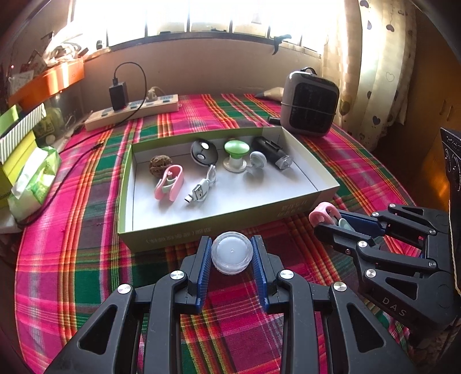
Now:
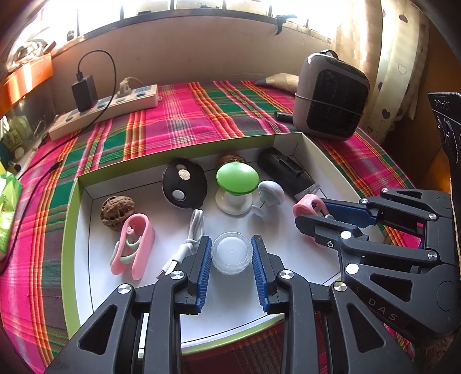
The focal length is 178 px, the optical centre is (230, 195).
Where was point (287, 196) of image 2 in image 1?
[269, 163]
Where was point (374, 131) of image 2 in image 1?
[366, 136]
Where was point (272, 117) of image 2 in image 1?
[265, 121]
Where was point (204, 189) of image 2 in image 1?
[216, 157]
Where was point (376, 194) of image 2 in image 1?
[345, 172]
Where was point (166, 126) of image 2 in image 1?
[187, 123]
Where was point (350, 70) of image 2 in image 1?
[322, 81]
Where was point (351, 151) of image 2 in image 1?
[328, 144]
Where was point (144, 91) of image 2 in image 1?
[168, 98]
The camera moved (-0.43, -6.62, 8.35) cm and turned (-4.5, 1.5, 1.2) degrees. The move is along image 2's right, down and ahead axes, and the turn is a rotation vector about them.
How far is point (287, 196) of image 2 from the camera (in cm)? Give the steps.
Same point in image 1: (269, 163)
Lens distortion: small
Corrected for the turn = (269, 163) rotated by (4.5, -1.5, -1.2) degrees = (264, 148)
Disparity in y = 148 - 196 = -48 px
Pixels from centre = 148 - 195 = -47 px
Depth = (focal length * move down - pixels from centre * move ahead) / disparity = (178 * (-6.62) - (-47) * 8.35) / (-48) = (-1178.36 - (-392.45)) / (-48) = -785.91 / (-48) = 16.4 cm
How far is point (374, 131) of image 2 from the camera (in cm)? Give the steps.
Same point in image 1: (366, 136)
Lens distortion: too large to triangulate
Estimated depth ~ 61.8 cm
